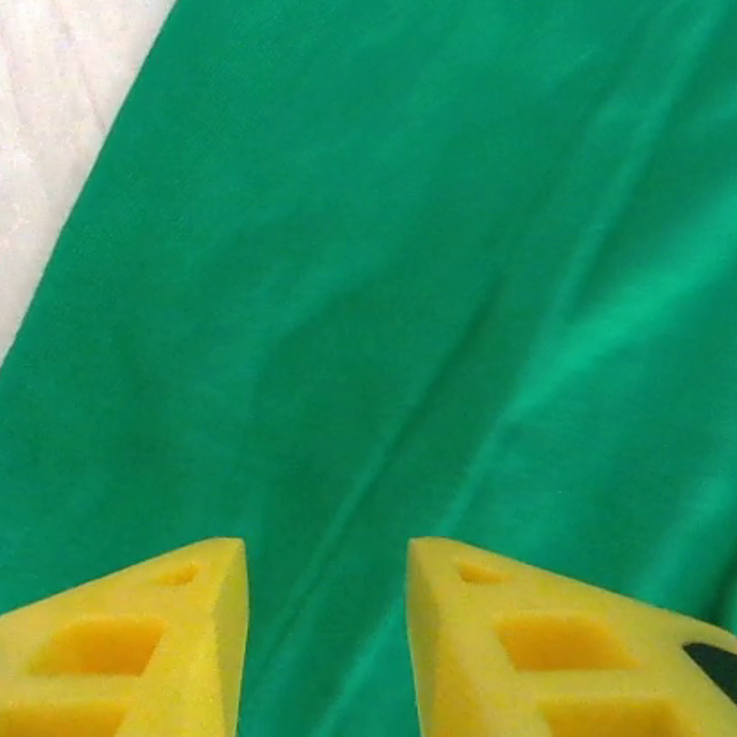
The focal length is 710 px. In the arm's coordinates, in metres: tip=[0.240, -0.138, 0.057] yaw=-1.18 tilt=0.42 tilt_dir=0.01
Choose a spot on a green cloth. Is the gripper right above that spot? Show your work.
Green cloth: at (485, 230)
Going straight down, the gripper lands at: (288, 479)
Offset right in the image ≈ 0.037 m
Offset up in the image ≈ 0.048 m
Image right, in the arm's axes = (cos(yaw), sin(yaw)) = (cos(-1.18), sin(-1.18)) = (0.381, -0.925)
Image up, in the arm's axes = (-sin(yaw), cos(yaw)) = (0.925, 0.381)
Move = offset right × image right + offset up × image up = 0.037 × (0.381, -0.925) + 0.048 × (0.925, 0.381) = (0.058, -0.016) m
New position = tip + move = (0.240, -0.138) + (0.058, -0.016) = (0.298, -0.154) m
Distance to move = √(0.058² + (-0.016)²) = 0.060 m
Lined up (within 0.02 m)? 0.060 ≥ 0.02, so no
